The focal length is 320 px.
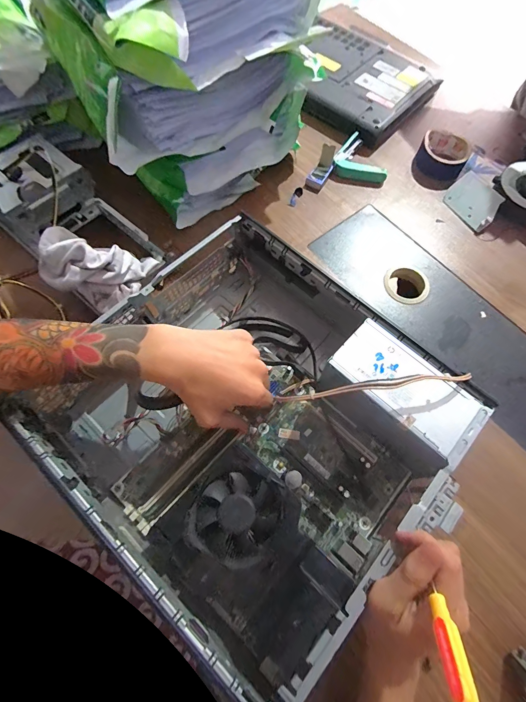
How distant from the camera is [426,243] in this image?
521 mm

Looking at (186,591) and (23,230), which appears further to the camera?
(23,230)

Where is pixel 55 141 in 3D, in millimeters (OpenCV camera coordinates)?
(-341, -344, 571)

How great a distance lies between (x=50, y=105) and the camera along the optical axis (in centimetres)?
53.0

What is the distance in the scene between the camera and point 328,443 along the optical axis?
15.10 inches

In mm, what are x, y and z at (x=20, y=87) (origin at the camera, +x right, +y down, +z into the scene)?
(-339, -370, 493)

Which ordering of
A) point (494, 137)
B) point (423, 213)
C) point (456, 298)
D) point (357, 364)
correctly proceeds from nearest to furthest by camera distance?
point (357, 364)
point (456, 298)
point (423, 213)
point (494, 137)

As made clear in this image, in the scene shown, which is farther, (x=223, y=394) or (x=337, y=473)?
(x=337, y=473)

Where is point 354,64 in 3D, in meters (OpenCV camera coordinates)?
(0.187, -0.571, 0.655)

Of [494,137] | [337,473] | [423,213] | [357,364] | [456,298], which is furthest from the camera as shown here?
[494,137]

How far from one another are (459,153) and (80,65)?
2.050 feet

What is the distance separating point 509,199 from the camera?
523 mm

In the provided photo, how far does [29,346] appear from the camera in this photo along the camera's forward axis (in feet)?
0.956

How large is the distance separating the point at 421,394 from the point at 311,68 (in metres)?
0.441

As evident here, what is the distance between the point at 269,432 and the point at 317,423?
60mm

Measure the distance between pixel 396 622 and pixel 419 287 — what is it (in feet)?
1.380

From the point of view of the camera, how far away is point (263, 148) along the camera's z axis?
1.636 ft

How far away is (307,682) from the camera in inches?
9.08

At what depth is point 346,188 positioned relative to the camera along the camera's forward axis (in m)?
0.564

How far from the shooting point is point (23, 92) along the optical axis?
49.9 cm

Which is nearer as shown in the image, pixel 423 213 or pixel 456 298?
pixel 456 298

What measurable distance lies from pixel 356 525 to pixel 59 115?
0.736 meters

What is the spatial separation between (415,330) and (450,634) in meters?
0.356
